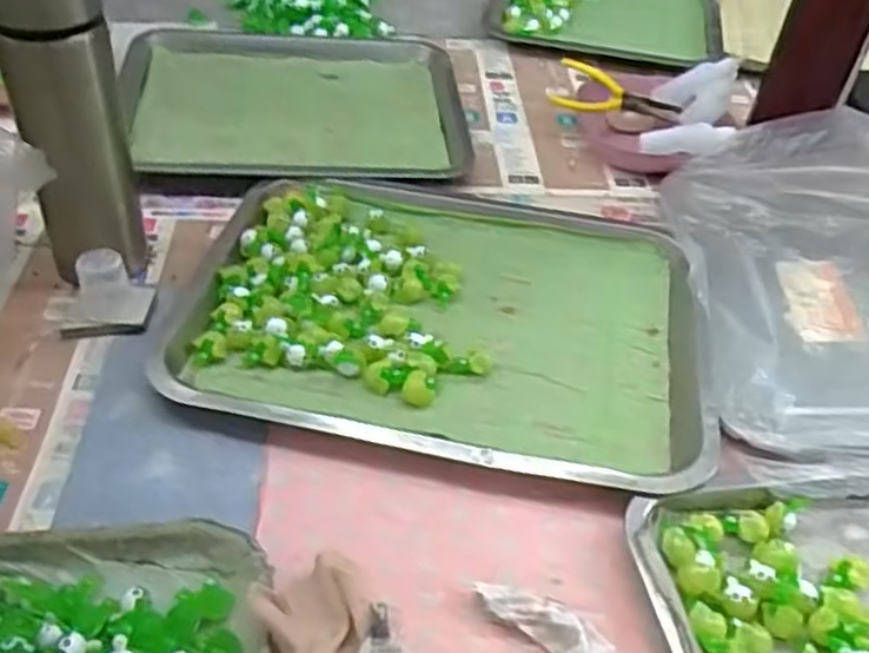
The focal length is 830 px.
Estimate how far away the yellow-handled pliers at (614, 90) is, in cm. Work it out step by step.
Edges: (561, 63), (681, 109)
Physical size across the line of sight ≈ 12.1 cm
Apparent size = √((681 − 561)² + (109 − 63)²) = 129 px
Distance from the camera = focal length × physical size ÷ apparent size = 830 × 12.1 ÷ 129 = 77.9 cm
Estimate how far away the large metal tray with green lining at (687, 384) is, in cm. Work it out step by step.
Edges: (149, 355), (721, 446)
Physical size across the line of sight ≈ 40.3 cm
Apparent size = √((721 − 149)² + (446 − 355)²) = 579 px
Distance from the camera = focal length × physical size ÷ apparent size = 830 × 40.3 ÷ 579 = 57.8 cm
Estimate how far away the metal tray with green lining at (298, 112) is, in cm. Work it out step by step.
Edges: (121, 99), (462, 104)
Physical size across the line of sight ≈ 32.0 cm
Apparent size = √((462 − 121)² + (104 − 99)²) = 341 px
Distance from the camera = focal length × physical size ÷ apparent size = 830 × 32.0 ÷ 341 = 77.9 cm
